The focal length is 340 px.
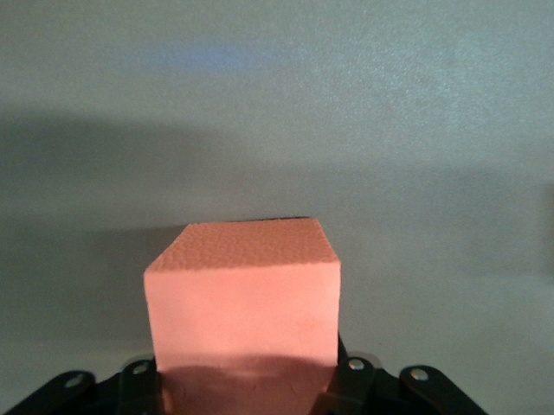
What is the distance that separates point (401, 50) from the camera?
14.4 centimetres

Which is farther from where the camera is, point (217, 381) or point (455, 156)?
point (455, 156)

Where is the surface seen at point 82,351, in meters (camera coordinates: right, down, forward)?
(-0.101, 0.073, 0.171)

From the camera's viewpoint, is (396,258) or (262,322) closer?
(262,322)

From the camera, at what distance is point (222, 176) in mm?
152

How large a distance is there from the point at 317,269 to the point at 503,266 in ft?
0.449

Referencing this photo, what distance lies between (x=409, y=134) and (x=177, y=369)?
136mm

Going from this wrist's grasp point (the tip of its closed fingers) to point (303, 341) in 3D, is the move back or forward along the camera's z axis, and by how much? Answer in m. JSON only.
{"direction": "back", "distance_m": 0.057}

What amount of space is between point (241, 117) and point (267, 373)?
4.01 inches

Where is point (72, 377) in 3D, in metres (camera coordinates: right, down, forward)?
(-0.065, 0.053, 0.104)

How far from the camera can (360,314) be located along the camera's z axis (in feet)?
0.590

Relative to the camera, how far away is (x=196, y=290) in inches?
3.93

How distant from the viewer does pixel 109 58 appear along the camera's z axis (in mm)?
135

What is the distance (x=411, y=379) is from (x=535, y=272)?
0.130 metres

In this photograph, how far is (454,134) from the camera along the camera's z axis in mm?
157

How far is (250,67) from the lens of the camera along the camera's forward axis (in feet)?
0.460

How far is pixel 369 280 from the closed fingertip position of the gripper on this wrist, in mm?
63

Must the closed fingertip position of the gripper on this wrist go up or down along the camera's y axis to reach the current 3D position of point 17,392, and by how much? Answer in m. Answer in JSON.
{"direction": "down", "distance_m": 0.036}

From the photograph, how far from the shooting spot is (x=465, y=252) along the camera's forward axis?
0.576 feet

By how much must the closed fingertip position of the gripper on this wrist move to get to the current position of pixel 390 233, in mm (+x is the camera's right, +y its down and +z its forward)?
(67, -47, 4)

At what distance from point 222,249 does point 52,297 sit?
10.4 cm

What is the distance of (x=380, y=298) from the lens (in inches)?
7.02

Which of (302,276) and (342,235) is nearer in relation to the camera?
(302,276)

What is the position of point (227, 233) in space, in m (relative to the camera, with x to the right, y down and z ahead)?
(-0.022, 0.010, 0.141)
